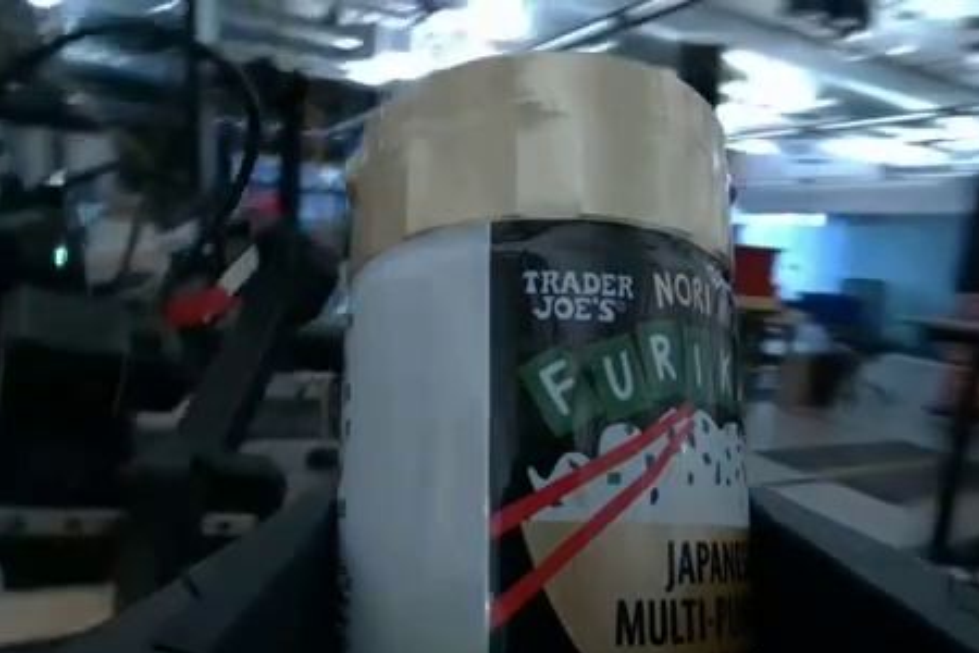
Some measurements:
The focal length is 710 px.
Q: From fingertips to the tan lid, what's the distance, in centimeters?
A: Approx. 5.5 cm
